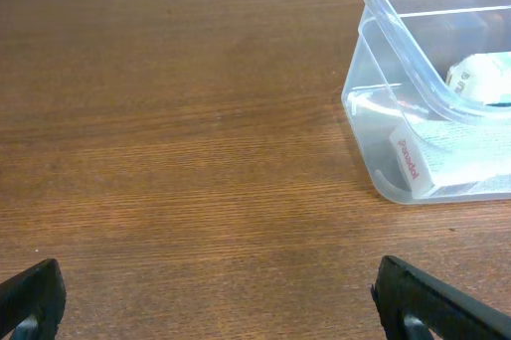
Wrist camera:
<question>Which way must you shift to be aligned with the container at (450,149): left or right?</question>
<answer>right</answer>
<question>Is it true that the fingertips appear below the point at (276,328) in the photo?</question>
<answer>no</answer>
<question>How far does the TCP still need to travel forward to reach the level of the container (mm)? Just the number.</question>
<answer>113</answer>
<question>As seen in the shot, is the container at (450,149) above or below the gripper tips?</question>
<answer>above</answer>
